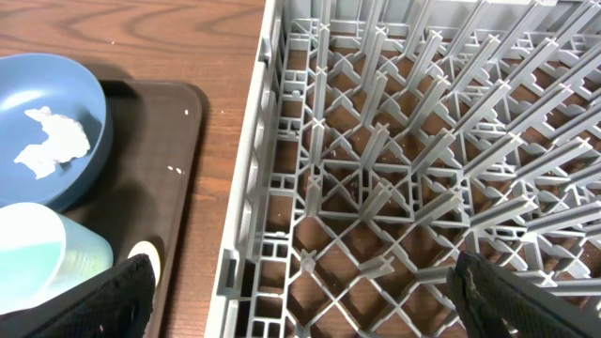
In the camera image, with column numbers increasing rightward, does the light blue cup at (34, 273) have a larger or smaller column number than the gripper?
smaller
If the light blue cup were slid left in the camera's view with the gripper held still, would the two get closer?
no
